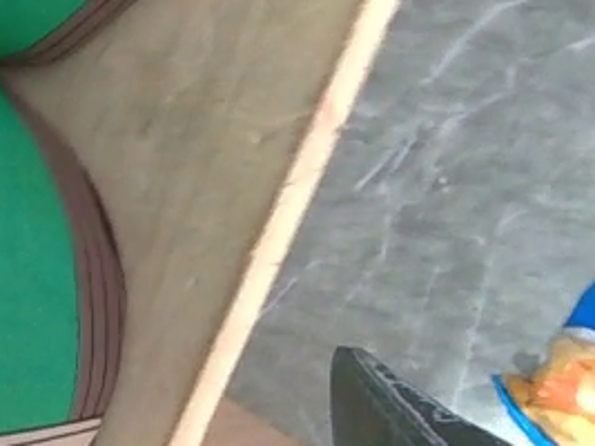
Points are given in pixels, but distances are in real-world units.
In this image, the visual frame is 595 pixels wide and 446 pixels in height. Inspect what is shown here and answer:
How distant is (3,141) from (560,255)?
0.26 metres

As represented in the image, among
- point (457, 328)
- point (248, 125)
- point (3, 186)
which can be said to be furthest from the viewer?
point (457, 328)

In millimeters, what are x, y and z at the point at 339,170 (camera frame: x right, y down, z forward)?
(18, -24, 411)

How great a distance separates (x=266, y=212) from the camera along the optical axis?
18.5 centimetres

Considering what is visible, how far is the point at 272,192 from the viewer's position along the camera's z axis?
185 millimetres

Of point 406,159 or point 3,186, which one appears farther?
point 406,159

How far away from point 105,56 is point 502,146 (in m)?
0.22

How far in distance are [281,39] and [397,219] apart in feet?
0.72

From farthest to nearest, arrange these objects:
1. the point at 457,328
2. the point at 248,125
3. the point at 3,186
the point at 457,328
the point at 248,125
the point at 3,186

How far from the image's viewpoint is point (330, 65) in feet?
0.60

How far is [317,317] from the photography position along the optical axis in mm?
409

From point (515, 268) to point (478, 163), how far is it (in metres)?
0.05

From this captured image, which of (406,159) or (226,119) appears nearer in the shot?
(226,119)

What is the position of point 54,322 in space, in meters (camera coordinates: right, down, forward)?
(-0.049, 0.020, 0.170)

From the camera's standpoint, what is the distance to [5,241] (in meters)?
0.16

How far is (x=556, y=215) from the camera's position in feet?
1.22

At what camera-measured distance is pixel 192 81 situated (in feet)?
0.64

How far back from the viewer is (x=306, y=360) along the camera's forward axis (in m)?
0.41

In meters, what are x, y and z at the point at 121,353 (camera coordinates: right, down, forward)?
(-0.040, 0.030, 0.196)

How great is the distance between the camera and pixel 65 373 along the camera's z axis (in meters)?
0.17

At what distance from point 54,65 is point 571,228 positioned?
0.23m

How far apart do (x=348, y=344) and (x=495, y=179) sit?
0.10 metres

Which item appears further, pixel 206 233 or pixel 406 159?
pixel 406 159
